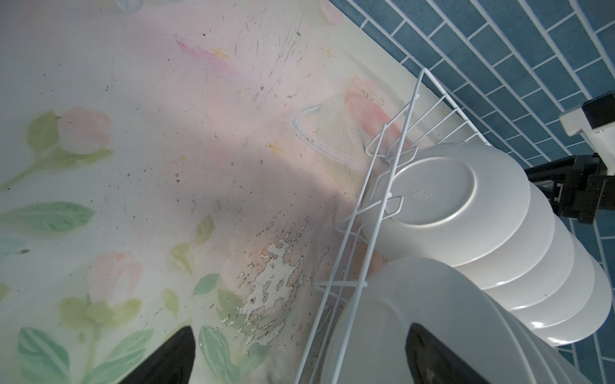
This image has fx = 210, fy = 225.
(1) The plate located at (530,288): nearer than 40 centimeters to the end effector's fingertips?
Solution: yes
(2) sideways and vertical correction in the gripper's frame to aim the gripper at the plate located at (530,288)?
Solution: 19.3 centimeters right; 4.6 centimeters down
